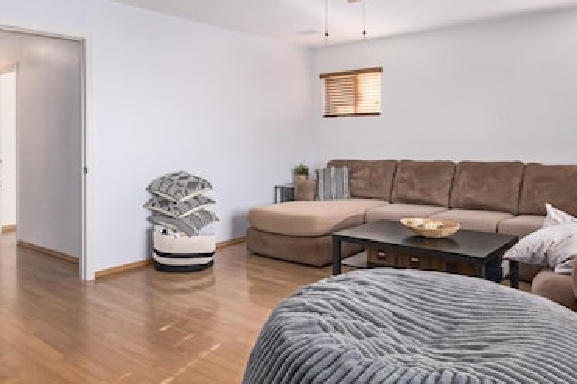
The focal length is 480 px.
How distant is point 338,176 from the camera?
18.7 feet

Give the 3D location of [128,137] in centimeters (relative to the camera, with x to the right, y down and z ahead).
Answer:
(-145, -51, 437)

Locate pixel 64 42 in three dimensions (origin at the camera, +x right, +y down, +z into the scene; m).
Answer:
(-2.16, -1.46, 4.58)

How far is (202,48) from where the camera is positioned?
495cm

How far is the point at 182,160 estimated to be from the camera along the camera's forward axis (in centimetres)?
486

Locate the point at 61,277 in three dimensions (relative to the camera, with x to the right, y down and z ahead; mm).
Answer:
(-1933, 710, 4268)

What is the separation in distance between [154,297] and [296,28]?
3.17m

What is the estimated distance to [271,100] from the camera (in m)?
5.82

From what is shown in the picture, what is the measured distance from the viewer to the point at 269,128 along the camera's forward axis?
5842 mm

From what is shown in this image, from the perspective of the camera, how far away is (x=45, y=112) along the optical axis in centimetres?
498

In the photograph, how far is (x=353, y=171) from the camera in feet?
18.9

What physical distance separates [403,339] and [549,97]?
13.6 ft

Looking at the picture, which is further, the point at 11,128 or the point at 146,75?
the point at 11,128

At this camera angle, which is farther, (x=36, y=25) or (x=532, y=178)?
(x=532, y=178)

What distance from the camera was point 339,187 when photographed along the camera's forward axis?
567 cm

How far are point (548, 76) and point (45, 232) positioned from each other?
5.36 metres

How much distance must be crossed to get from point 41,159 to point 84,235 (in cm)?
149

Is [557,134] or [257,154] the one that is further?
[257,154]

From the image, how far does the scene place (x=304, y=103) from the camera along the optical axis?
635 cm

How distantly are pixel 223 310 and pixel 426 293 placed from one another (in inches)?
80.5

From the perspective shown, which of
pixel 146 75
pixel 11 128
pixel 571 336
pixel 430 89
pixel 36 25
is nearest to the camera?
pixel 571 336

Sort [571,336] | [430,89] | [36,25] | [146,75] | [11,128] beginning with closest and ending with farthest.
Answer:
[571,336] < [36,25] < [146,75] < [430,89] < [11,128]

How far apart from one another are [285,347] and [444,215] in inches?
143
